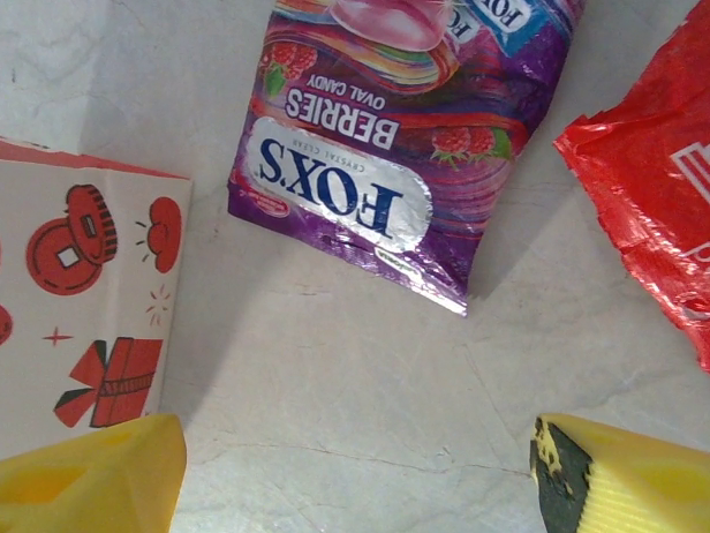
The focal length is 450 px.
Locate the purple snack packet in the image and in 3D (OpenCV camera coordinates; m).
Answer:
[390, 140], at (0.013, -0.047, 0.170)

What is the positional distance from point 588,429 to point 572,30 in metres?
0.135

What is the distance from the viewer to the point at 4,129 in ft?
1.146

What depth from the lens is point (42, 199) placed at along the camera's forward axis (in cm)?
18.4

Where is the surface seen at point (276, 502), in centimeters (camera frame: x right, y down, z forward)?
(-4.3, 12.8, 24.4)

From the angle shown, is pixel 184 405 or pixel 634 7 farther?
pixel 184 405

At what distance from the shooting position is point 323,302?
225 mm

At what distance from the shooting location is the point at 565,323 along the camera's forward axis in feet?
0.577

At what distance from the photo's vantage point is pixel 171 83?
0.872 ft

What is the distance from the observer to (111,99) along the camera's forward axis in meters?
0.291

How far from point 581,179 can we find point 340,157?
0.088m

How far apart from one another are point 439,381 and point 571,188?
96 mm

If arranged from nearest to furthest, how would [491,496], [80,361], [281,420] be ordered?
[491,496]
[80,361]
[281,420]

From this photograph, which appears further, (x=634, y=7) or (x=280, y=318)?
(x=280, y=318)

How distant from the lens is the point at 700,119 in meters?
0.107

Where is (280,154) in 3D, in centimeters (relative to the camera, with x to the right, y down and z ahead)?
(-3.3, -5.0, 20.0)

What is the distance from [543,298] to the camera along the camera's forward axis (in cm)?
17.9

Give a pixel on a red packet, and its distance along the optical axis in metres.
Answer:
(665, 220), 0.117 metres

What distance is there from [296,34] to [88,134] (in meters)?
0.197
